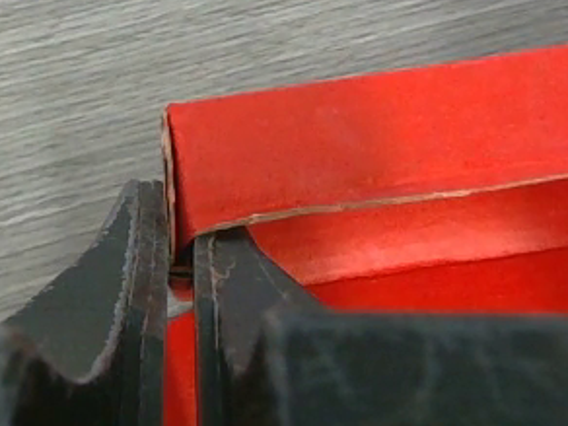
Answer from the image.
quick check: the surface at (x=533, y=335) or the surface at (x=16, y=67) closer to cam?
surface at (x=533, y=335)

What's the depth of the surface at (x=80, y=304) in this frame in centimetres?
8.8

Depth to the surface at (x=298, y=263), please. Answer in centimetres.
18.5

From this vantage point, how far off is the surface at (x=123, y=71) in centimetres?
19.9

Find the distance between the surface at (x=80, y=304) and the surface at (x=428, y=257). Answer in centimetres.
11.7

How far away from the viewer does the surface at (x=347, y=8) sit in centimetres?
20.8

